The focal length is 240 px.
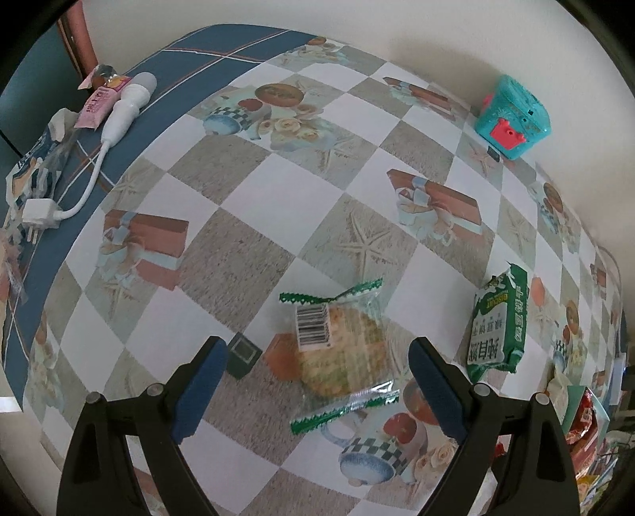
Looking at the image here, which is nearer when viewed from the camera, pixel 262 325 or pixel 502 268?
pixel 262 325

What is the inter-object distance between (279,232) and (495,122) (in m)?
0.280

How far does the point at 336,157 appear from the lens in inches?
7.04

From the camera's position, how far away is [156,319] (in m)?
0.134

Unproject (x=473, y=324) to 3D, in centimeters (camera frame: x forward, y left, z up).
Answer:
(15.3, -11.7, -3.8)

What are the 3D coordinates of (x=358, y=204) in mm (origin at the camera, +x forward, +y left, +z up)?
(169, -30, 50)

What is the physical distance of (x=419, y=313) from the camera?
15.3cm

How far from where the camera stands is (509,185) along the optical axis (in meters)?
0.202

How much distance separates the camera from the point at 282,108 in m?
0.189

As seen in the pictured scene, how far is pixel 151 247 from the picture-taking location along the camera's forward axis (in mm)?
145

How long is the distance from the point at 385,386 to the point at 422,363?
38 millimetres

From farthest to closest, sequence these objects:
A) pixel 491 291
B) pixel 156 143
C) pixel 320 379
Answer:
pixel 156 143 > pixel 491 291 > pixel 320 379

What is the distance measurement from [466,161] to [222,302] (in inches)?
10.17

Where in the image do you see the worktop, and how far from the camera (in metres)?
[254,187], 0.164 metres

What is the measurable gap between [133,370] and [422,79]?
1.465 feet

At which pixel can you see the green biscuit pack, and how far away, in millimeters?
[498, 324], 122 millimeters

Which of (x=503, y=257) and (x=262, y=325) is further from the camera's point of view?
(x=503, y=257)

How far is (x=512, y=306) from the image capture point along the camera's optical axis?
0.119 m

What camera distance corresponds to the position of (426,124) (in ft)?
0.679
